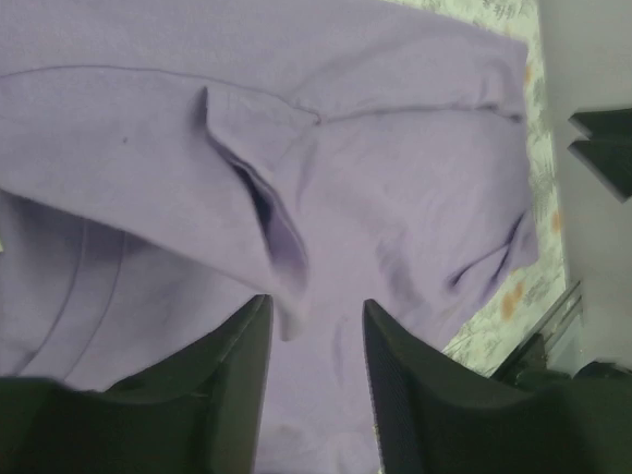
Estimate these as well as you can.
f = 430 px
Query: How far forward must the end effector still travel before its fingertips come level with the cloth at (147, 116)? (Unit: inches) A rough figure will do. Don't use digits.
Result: five inches
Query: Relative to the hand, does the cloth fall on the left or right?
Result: left
